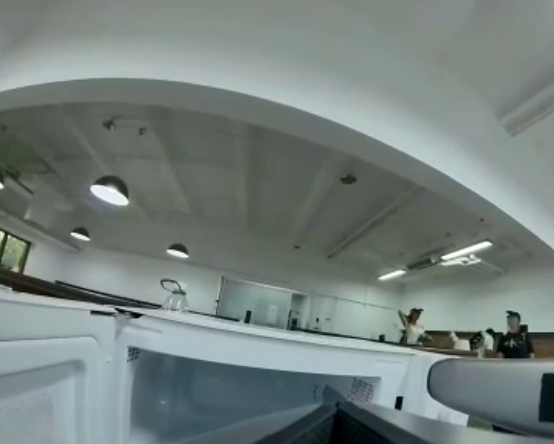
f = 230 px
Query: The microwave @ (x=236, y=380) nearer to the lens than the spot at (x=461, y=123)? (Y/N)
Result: Y
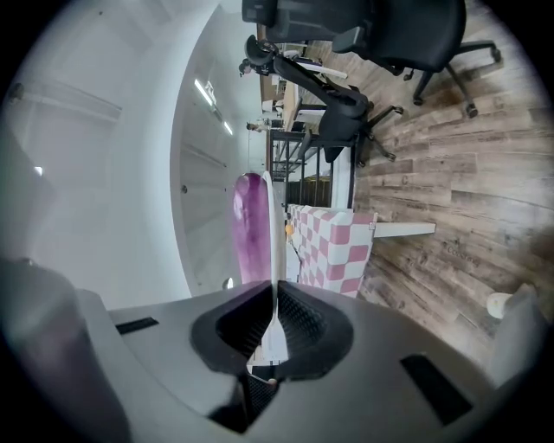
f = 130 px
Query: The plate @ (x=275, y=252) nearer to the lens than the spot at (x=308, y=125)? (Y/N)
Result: Y
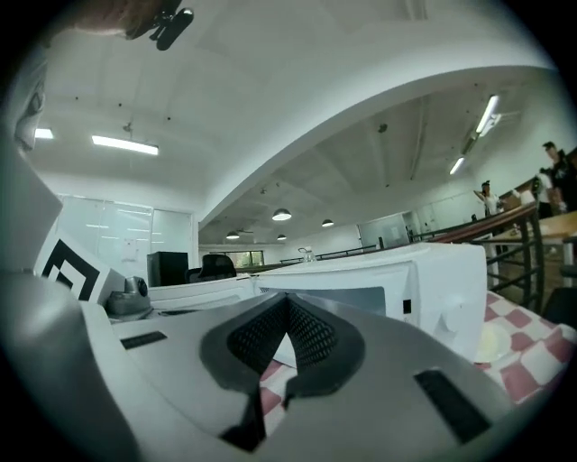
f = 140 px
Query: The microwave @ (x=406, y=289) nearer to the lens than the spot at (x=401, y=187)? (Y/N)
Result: Y
